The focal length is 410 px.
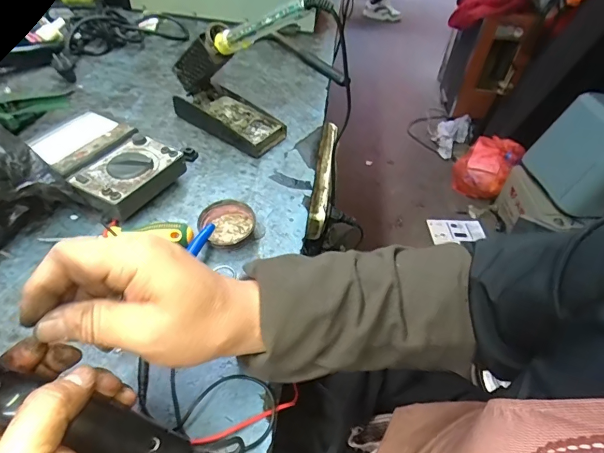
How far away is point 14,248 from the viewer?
17.09 inches

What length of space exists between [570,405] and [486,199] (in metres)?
1.659

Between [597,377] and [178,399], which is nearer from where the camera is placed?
[597,377]

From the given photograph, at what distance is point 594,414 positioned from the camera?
0.670 feet

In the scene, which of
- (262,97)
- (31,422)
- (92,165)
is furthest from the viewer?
(262,97)

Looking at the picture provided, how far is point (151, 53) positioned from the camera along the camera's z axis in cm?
75.2

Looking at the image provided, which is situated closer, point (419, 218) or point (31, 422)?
point (31, 422)

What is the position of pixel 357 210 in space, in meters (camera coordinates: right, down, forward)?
(0.235, -0.069, 1.712)

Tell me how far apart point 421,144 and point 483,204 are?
1.484 feet

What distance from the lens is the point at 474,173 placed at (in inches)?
67.29

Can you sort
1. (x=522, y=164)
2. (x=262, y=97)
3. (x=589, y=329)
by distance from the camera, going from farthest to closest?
(x=522, y=164)
(x=262, y=97)
(x=589, y=329)

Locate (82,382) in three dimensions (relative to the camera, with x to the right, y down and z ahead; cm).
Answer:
(-12.2, 8.7, 22.6)

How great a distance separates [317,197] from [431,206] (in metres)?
1.225

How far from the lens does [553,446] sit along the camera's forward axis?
0.223 metres

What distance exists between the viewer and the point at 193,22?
845 mm

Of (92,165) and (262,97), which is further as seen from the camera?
(262,97)

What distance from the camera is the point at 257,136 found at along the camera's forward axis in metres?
0.586

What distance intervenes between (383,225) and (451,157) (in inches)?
22.14

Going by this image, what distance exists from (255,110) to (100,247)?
41.5 centimetres

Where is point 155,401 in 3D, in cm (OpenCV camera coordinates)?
(-12.3, 14.7, 34.2)

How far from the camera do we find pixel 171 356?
0.799 feet

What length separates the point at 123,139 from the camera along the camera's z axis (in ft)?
1.634

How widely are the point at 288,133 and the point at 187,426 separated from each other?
0.406 meters
